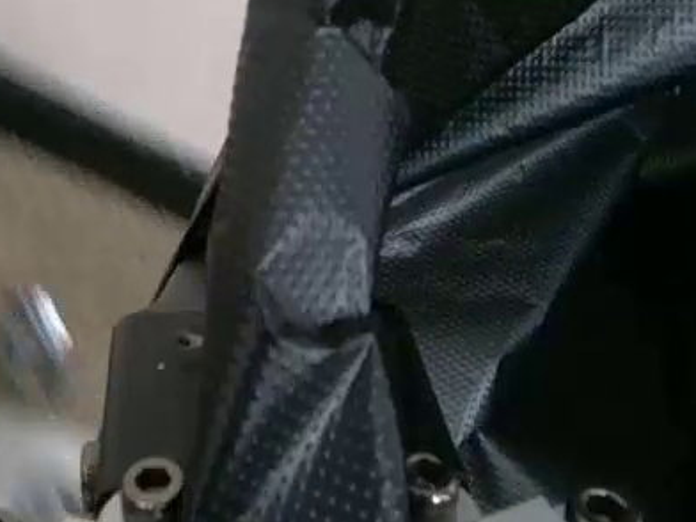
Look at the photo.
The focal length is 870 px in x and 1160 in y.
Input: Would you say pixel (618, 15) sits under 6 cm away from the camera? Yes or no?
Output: No
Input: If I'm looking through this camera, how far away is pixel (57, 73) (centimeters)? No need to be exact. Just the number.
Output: 57
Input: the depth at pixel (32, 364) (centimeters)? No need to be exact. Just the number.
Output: 55
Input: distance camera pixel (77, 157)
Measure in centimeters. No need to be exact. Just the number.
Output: 62
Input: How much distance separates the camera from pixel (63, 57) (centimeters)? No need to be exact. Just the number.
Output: 57
